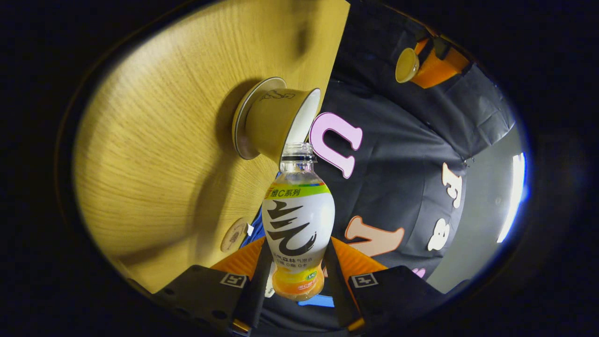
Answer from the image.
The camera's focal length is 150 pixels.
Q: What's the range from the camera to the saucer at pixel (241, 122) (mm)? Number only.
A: 78
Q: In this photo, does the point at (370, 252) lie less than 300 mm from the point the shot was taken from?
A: No
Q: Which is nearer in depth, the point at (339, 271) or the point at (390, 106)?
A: point at (339, 271)
